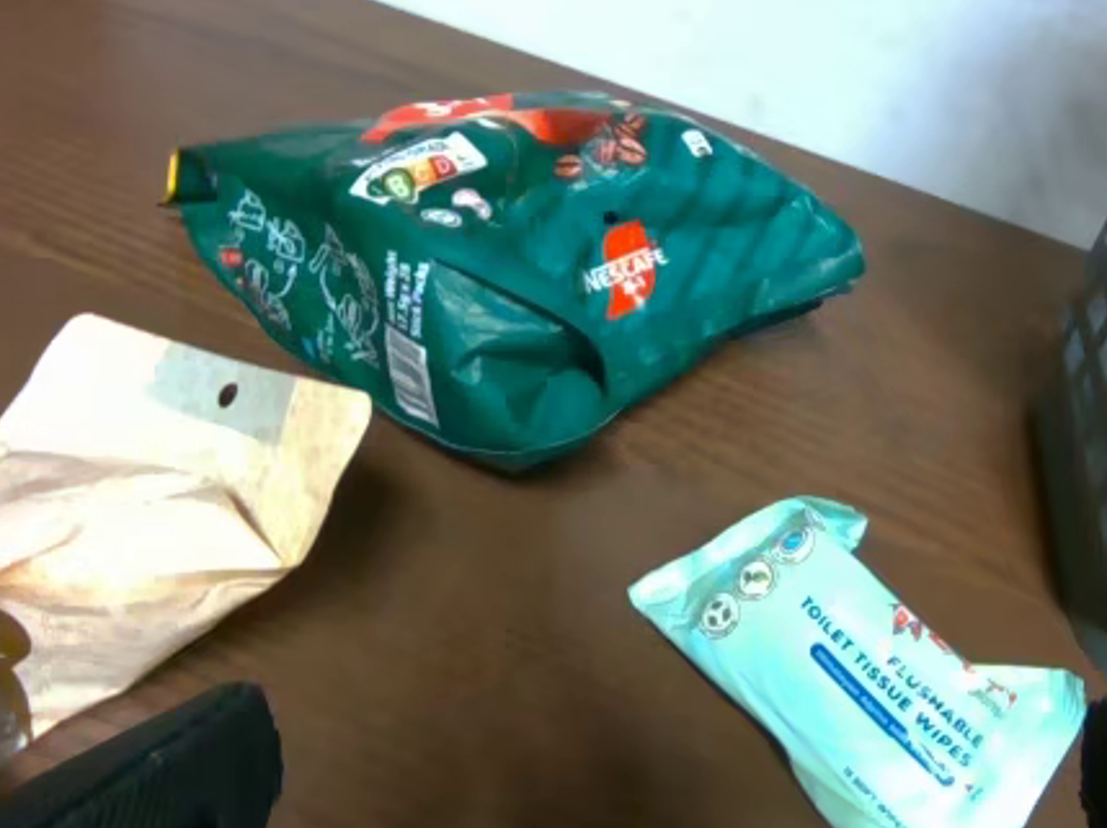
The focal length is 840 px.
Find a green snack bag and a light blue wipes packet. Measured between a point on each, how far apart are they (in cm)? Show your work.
Green snack bag: at (501, 251), depth ≈ 27.6 cm
Light blue wipes packet: at (925, 739), depth ≈ 22.0 cm
Difference in the image plane ≈ 18.7 cm
Depth difference = 27.6 - 22.0 = 5.6 cm
Distance = sqrt(difference in the image plane^2 + depth difference^2) = sqrt(18.7^2 + 5.6^2) = 19.5 cm
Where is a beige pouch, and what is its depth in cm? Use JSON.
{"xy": [55, 550], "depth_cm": 18.9}
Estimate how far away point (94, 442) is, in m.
0.253
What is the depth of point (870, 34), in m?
0.541
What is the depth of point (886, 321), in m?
0.453
